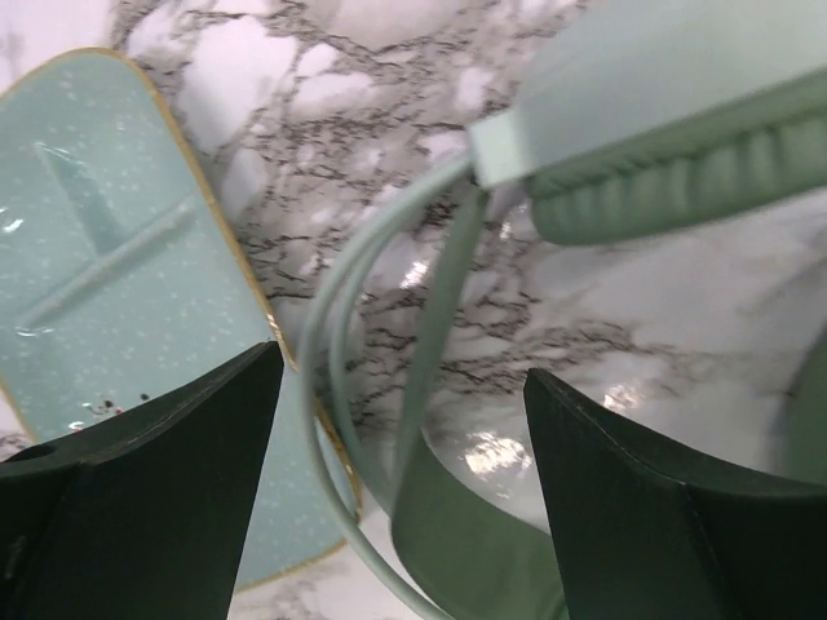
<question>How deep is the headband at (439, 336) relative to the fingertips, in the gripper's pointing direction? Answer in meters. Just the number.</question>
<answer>0.038</answer>
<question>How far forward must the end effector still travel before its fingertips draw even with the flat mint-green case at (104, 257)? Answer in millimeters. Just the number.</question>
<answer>74</answer>
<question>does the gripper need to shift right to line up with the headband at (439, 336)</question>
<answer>Yes.</answer>
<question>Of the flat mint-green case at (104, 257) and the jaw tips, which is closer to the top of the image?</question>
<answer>The flat mint-green case at (104, 257).</answer>
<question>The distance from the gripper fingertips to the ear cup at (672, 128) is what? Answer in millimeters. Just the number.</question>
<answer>95</answer>
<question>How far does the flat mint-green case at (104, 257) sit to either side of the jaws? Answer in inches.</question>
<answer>left by 5.0</answer>
